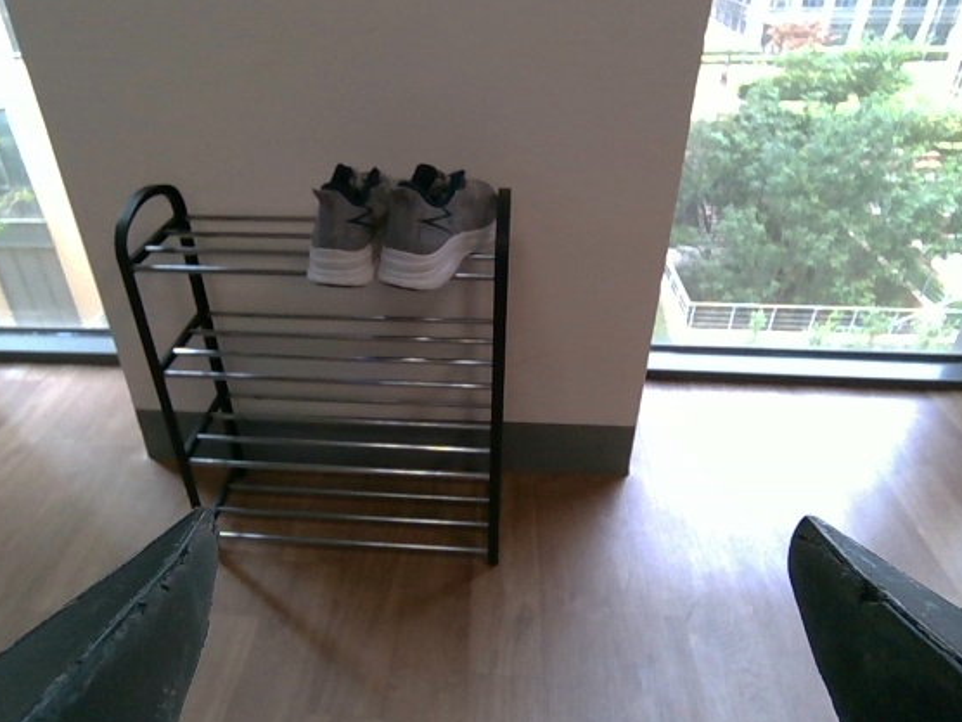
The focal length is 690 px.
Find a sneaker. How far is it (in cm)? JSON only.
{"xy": [442, 213], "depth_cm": 76.8}
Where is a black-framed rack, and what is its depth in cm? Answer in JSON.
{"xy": [388, 456], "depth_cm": 121.6}
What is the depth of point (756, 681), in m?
0.908
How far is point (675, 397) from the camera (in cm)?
147.1
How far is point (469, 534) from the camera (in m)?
1.122
